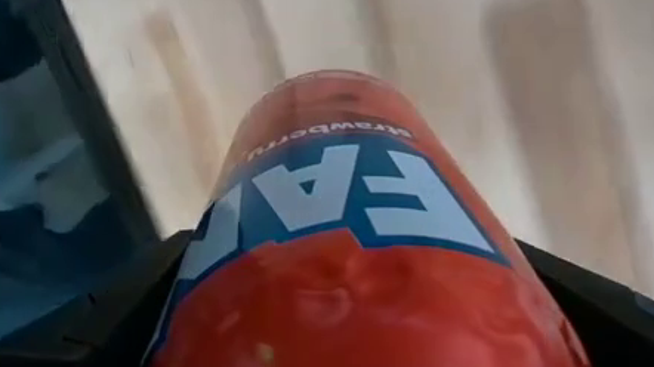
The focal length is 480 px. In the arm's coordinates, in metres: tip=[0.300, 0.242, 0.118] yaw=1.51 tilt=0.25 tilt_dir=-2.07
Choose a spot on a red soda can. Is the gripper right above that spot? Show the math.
Red soda can: at (364, 271)
Where the gripper would land: (388, 144)
Gap right in the image ≈ 0.008 m, ignoring height (the point only appears left of the landing spot because of the viewpoint)
Gap up in the image ≈ 0.020 m, ignoring height (the point only appears below the landing spot because of the viewpoint)
Image right, in the arm's axes = (cos(yaw), sin(yaw)) = (cos(1.51), sin(1.51)) = (0.061, 0.998)
Image up, in the arm's axes = (-sin(yaw), cos(yaw)) = (-0.998, 0.061)
Move = gap right × image right + gap up × image up = 0.008 × (0.061, 0.998) + 0.020 × (-0.998, 0.061) = (-0.019, 0.009) m
Goal = tip + move = (0.300, 0.242) + (-0.019, 0.009) = (0.281, 0.251) m
Length of the move = √((-0.019)² + 0.009²) = 0.021 m
Lined up (within 0.02 m)? 0.021 ≥ 0.02, so no
